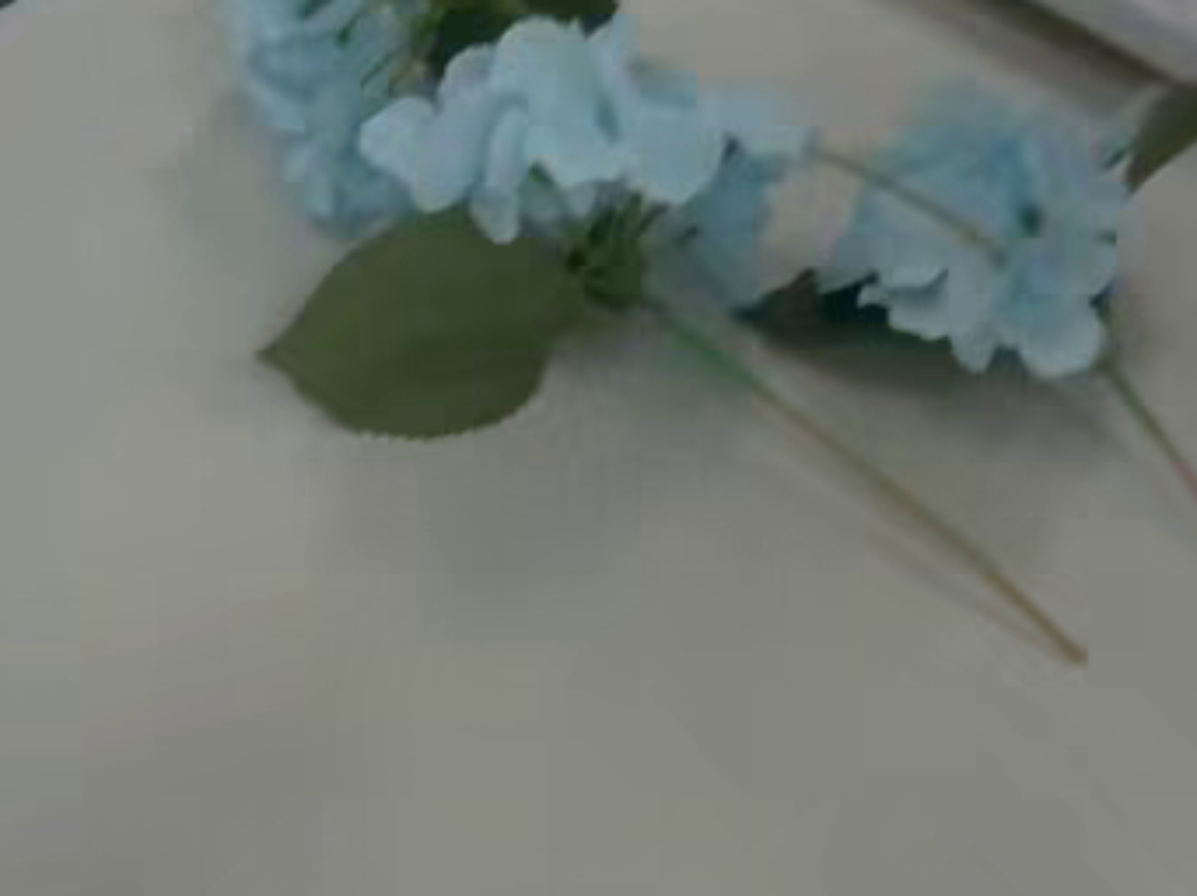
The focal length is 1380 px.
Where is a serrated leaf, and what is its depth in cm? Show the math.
Pixel: (421, 330)
Edges: (350, 430), (503, 247)
Apparent size = √((503 - 350)² + (430 - 247)²) = 239 px
Real size ≈ 7.9 cm
Depth = focal length · real size / apparent size = 1380 · 7.9 / 239 = 45.6 cm
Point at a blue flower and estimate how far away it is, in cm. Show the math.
Pixel: (1034, 243)
Edges: (870, 181), (1112, 284)
Apparent size = √((1112 - 870)² + (284 - 181)²) = 263 px
Real size ≈ 9.3 cm
Depth = focal length · real size / apparent size = 1380 · 9.3 / 263 = 48.8 cm
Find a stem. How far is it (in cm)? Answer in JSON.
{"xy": [1058, 638], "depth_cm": 46.3}
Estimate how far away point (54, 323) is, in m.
0.470
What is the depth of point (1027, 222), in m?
0.469
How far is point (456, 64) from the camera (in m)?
0.438
